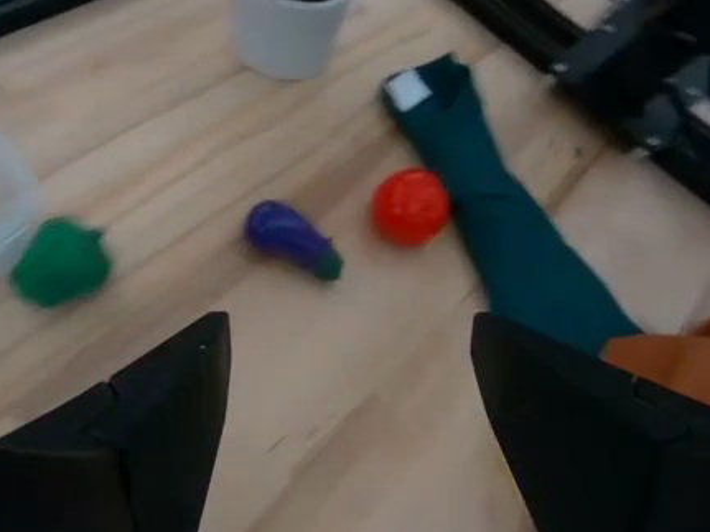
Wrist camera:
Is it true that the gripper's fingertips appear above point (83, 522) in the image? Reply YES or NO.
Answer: YES
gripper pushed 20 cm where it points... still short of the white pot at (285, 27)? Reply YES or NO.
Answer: YES
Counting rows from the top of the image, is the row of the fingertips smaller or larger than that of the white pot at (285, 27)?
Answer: larger
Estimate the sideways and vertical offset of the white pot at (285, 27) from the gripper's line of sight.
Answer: left by 3 cm; up by 8 cm
